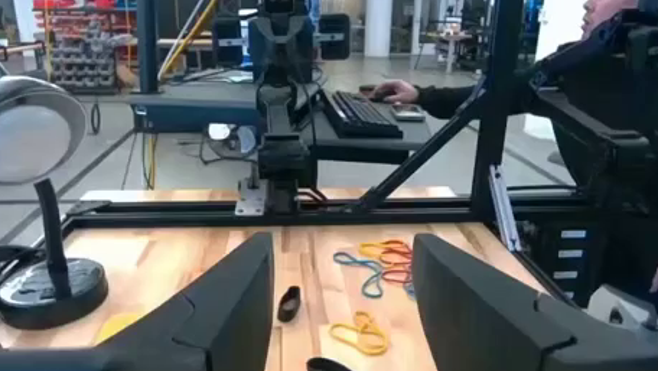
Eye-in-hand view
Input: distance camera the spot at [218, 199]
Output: 31.6 in
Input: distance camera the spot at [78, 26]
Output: 149.8 in
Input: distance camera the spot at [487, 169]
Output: 30.3 in
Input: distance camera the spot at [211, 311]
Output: 2.7 in
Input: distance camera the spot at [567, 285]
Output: 31.9 in
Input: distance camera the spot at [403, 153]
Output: 41.3 in
